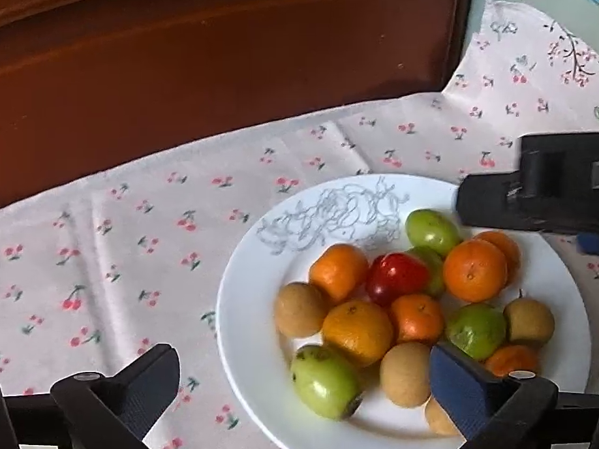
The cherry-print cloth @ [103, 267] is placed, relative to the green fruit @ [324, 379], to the left in this shot.
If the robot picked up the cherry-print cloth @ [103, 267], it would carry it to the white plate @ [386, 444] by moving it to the right in the frame.
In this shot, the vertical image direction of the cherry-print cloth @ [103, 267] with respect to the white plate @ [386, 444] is up.
